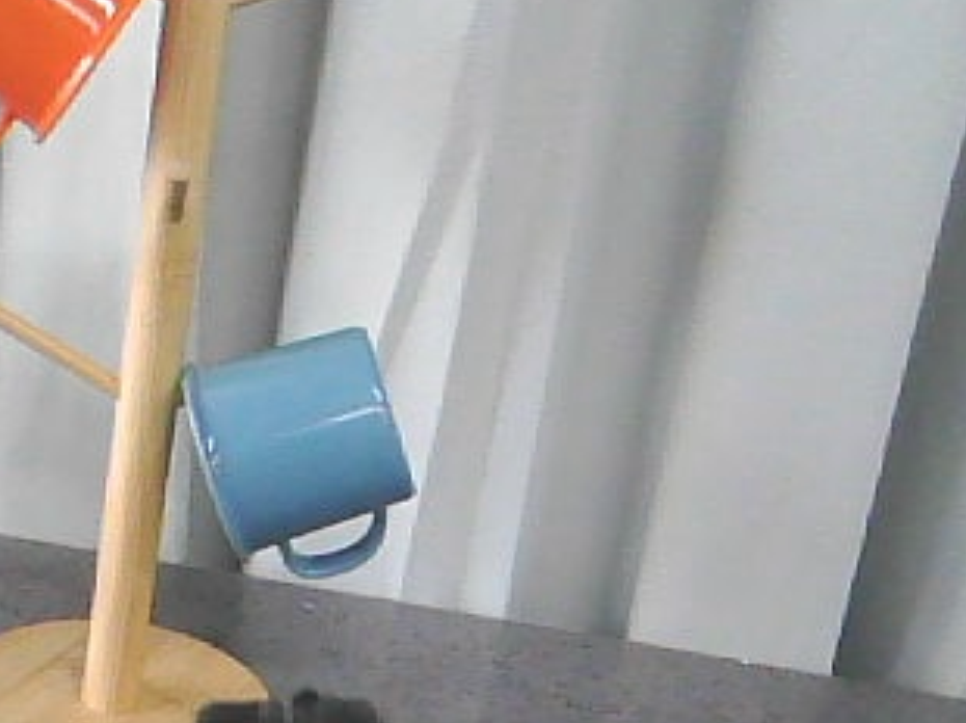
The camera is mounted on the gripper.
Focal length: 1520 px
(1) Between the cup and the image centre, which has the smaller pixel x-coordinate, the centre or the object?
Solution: the object
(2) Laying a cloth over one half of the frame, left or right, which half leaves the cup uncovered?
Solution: right
